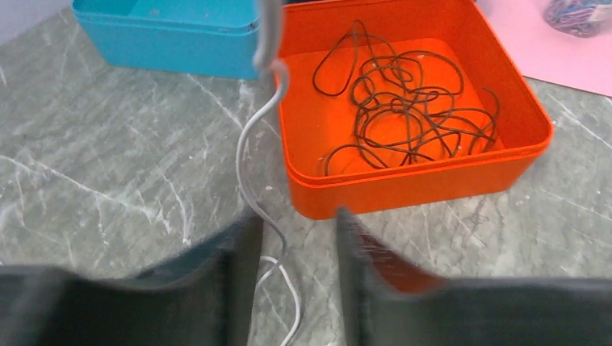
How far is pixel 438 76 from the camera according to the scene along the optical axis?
331 millimetres

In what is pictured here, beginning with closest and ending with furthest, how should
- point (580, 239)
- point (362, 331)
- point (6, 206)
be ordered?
1. point (362, 331)
2. point (580, 239)
3. point (6, 206)

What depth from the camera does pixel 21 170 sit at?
29.9 cm

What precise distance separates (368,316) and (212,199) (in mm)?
229

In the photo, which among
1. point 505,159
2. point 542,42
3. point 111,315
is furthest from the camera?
point 542,42

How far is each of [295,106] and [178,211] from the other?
136 mm

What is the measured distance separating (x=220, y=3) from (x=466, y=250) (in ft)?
1.213

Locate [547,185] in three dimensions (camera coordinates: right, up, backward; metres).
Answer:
(0.192, -0.010, -0.271)

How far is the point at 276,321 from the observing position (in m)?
0.229

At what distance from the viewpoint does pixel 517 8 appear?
1.262 ft

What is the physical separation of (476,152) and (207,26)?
25.2 cm

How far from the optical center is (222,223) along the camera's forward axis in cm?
26.6

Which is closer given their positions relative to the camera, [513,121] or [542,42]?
[513,121]

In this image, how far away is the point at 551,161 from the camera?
0.925 feet

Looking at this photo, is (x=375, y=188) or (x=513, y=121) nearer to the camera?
(x=375, y=188)

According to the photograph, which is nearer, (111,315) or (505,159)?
(111,315)

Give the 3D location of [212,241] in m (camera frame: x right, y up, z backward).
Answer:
(-0.027, -0.020, -0.102)

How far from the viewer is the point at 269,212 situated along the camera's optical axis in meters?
0.269

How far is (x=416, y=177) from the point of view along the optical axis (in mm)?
228

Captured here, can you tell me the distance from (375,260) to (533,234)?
0.223 meters

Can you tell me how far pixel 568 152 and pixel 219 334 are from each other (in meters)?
0.321

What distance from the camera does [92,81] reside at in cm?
35.2

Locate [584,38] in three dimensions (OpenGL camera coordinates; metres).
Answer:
(0.292, 0.141, -0.354)
